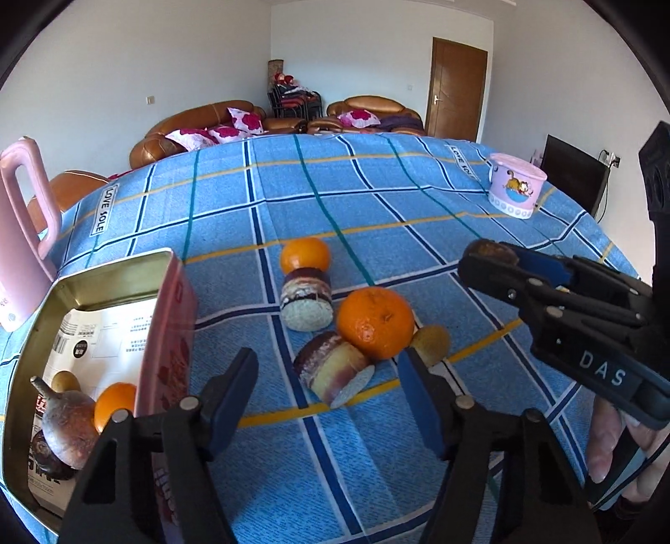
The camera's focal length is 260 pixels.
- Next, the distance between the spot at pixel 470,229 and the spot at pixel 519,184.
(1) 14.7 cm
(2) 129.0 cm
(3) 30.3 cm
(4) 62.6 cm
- 1
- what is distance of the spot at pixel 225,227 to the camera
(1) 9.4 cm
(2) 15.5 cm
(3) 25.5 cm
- 3
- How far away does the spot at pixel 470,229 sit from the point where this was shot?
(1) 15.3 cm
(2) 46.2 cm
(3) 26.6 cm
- 3
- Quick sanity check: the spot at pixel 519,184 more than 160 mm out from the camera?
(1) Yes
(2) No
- 1
